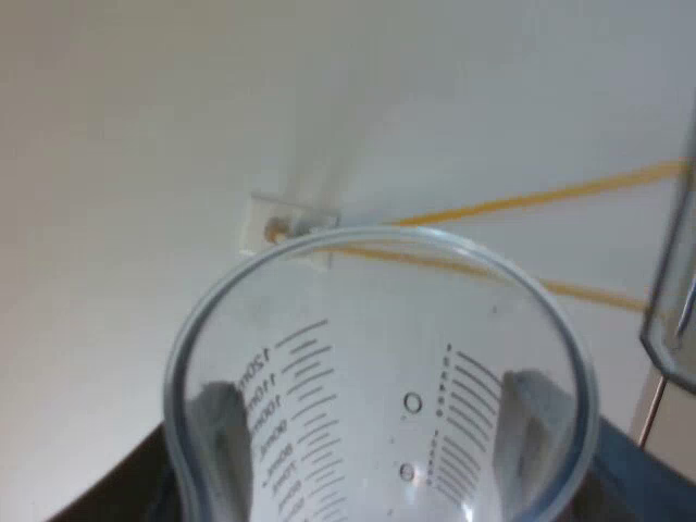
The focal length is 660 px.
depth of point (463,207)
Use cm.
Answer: 86.2 centimeters.
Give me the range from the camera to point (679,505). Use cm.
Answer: 7.2 centimeters.
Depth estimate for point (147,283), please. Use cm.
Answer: 74.7 centimeters.
